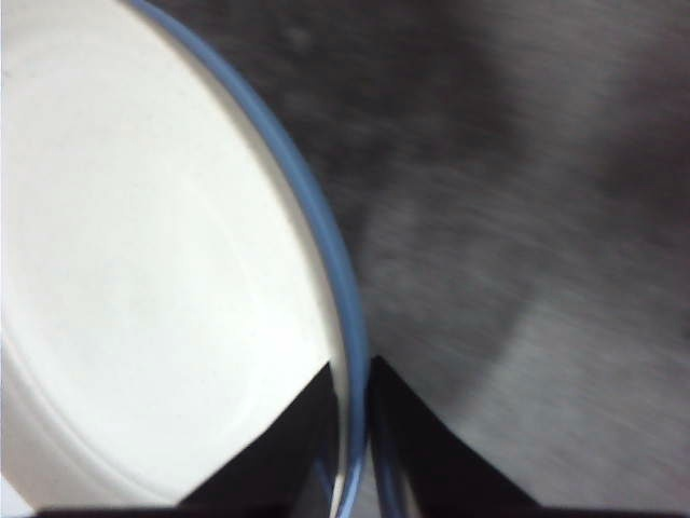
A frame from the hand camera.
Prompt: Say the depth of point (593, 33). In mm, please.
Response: 125

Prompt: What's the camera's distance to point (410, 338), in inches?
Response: 6.7

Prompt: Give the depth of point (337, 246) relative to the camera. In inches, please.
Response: 4.6

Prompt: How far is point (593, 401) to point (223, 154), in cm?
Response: 12.8

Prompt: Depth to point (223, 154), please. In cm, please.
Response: 13.0

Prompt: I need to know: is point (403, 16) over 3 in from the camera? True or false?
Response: True.

